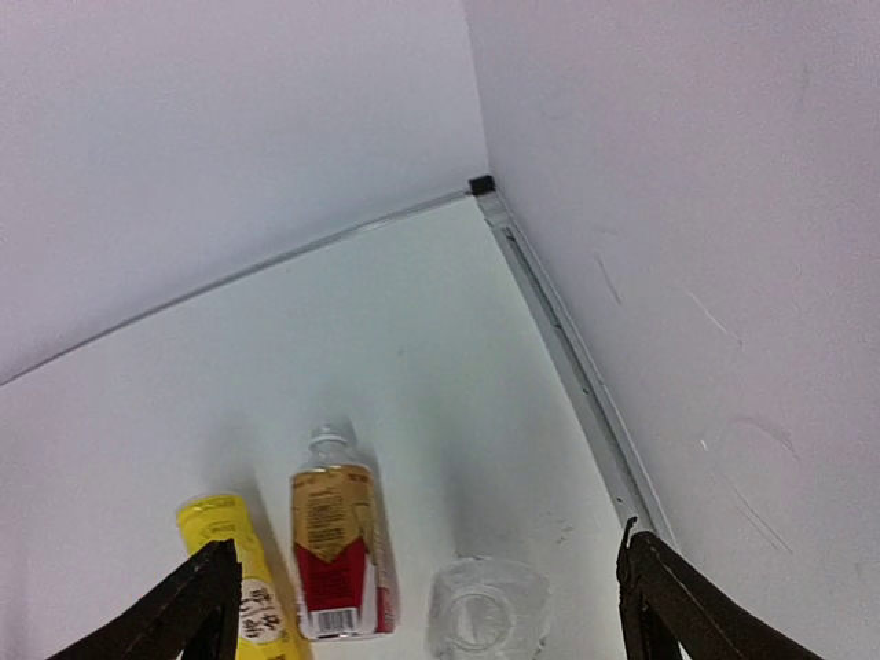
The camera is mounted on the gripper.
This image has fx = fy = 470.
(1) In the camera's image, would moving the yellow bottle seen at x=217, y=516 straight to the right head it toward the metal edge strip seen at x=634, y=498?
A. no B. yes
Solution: B. yes
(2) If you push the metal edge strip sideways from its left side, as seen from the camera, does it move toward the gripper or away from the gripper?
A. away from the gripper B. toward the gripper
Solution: A. away from the gripper
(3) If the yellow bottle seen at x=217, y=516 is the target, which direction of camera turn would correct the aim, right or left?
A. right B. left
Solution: B. left
